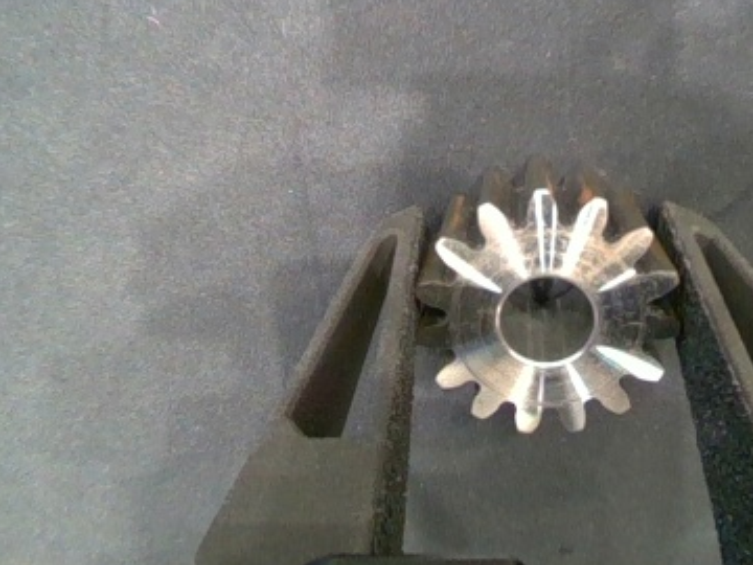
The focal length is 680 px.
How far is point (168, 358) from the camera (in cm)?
14.4
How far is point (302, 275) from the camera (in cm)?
13.4
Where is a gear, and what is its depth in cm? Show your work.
Position in the image: (553, 294)
Endpoints: (449, 312), (648, 308)
Size in the image = √((648 − 449)² + (312 − 308)²) = 199 px
True size ≈ 3.0 cm
Depth = focal length × true size / size in the image = 680 × 3.0 / 199 = 10.3 cm
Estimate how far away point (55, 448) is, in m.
0.155
